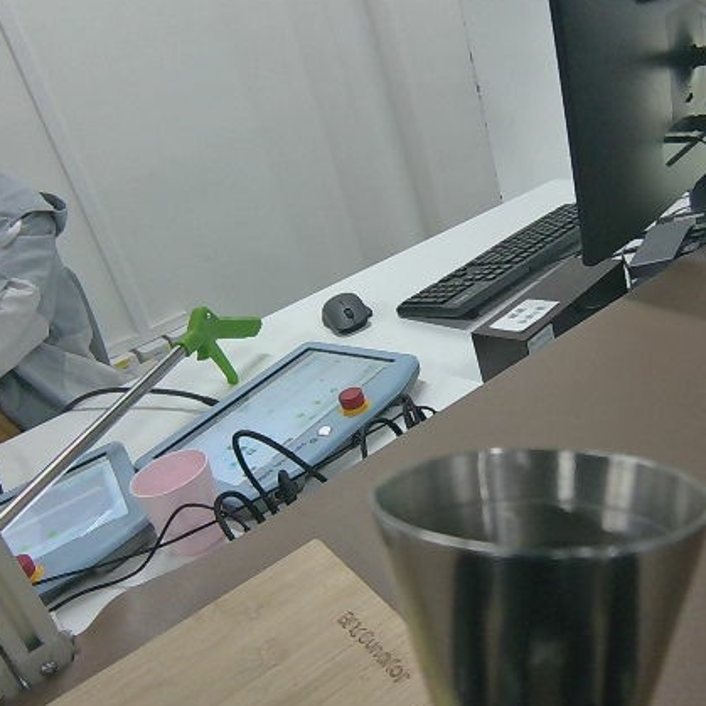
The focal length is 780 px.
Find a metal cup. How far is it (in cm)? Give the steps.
Position in the image: (543, 565)
Edge pixels: (398, 596), (683, 596)
Apparent size = 683 - 398 = 285 px
Physical size ≈ 3.7 cm
Distance from the camera = focal length × physical size / apparent size = 780 × 3.7 / 285 = 10.1 cm
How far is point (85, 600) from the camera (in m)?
0.719
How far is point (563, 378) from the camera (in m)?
0.698
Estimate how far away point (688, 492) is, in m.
0.117
